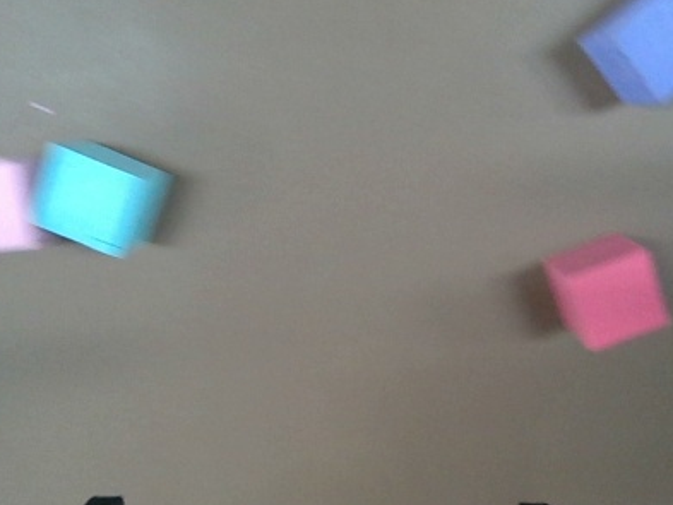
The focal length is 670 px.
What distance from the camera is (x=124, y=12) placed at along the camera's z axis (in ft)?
1.58

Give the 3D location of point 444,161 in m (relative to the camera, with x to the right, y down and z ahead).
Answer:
(0.082, -0.068, 0.503)

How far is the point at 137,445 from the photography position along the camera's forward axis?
555 mm

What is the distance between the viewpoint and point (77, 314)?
531 mm

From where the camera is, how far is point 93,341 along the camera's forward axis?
0.54 metres

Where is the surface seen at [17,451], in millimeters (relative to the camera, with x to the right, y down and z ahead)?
(-267, 167, 558)

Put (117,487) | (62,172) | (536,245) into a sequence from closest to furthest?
(62,172)
(536,245)
(117,487)

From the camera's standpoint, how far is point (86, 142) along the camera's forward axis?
49.3 centimetres

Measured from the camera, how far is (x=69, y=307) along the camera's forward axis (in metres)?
0.53

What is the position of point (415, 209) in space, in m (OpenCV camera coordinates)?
(0.061, -0.032, 0.511)

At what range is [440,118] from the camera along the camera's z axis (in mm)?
496

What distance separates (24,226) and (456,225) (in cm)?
31.6

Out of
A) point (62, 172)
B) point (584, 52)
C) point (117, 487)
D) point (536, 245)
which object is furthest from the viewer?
point (117, 487)

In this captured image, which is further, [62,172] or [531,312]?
[531,312]

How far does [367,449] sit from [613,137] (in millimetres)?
318

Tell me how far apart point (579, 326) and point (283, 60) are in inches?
11.32

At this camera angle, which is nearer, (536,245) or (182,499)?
(536,245)

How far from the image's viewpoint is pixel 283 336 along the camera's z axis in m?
0.53

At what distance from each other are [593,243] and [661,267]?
0.216ft

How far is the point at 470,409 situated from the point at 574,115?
249mm

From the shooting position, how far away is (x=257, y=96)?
49.4 centimetres

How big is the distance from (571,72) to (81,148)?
1.150ft

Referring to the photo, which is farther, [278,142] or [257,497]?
[257,497]
